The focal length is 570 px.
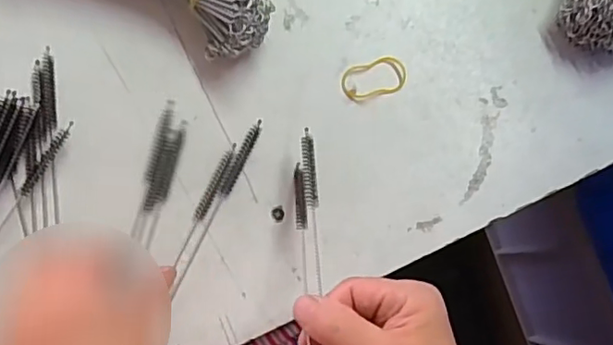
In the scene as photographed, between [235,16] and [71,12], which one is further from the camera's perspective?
[71,12]

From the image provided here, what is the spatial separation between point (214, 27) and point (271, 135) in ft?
0.25

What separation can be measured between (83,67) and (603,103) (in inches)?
14.13

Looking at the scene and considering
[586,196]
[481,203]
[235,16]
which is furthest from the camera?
[586,196]

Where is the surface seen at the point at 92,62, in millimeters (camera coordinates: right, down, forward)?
(-141, -73, 381)

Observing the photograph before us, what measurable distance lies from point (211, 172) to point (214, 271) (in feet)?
0.21

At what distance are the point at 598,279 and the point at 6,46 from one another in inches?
19.00

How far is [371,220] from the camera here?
0.38 m

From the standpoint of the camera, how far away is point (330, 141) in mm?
381

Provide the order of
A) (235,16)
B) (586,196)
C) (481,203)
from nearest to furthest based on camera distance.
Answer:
1. (235,16)
2. (481,203)
3. (586,196)

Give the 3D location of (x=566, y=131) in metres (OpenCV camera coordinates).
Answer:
(0.181, -0.028, 0.395)

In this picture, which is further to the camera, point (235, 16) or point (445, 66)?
point (445, 66)

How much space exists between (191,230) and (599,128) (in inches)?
11.44

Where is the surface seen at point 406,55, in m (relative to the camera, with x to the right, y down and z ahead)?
(0.069, -0.081, 0.393)

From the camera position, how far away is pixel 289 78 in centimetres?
38.7

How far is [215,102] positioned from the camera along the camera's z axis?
0.38m

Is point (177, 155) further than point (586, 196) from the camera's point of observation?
No

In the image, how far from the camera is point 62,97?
374mm

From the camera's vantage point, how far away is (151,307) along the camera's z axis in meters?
0.30

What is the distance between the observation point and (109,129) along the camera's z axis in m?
0.37

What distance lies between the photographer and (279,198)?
14.80 inches

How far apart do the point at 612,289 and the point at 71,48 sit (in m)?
0.44

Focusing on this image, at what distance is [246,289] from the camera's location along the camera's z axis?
1.200 ft
